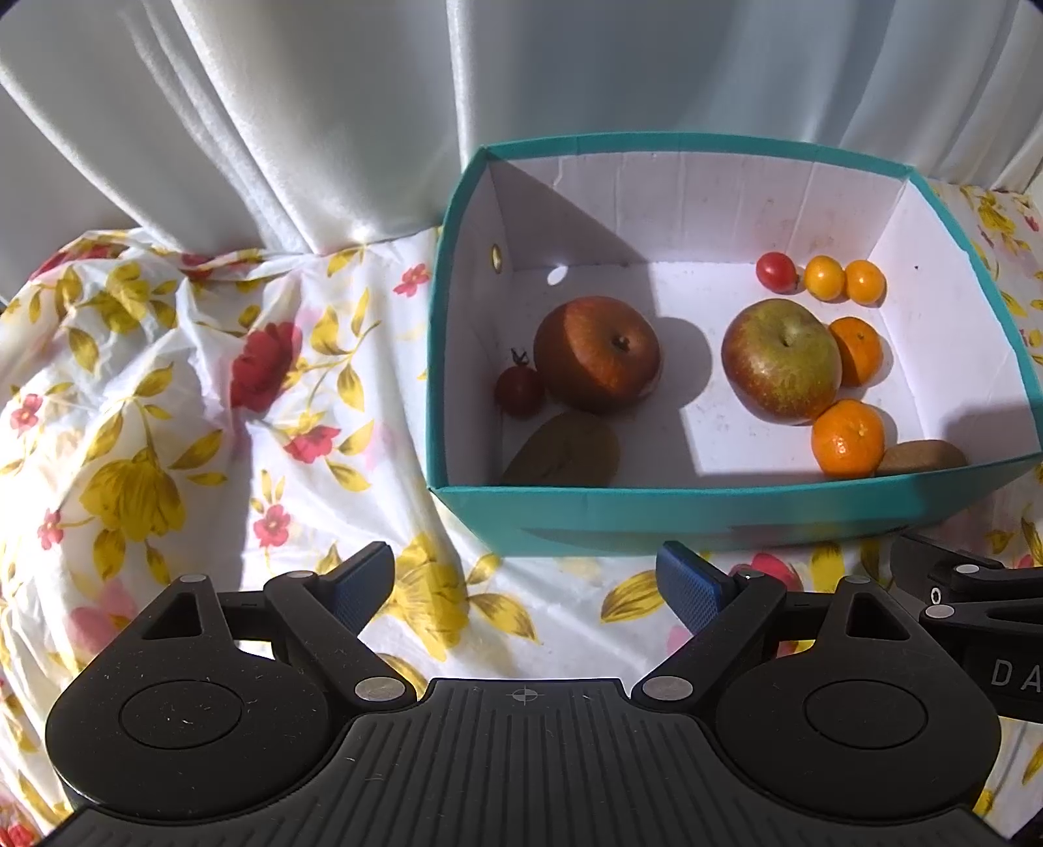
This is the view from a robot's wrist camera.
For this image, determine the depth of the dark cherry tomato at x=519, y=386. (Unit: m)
0.266 metres.
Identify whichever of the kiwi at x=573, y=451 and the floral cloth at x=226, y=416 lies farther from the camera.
The floral cloth.
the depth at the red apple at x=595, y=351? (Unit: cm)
23.2 centimetres.
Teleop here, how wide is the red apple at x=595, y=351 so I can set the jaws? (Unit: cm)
6.4 centimetres.
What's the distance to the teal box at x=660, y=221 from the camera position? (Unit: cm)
28.8 centimetres.
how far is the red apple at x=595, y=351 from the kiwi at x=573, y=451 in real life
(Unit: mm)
49 millimetres.
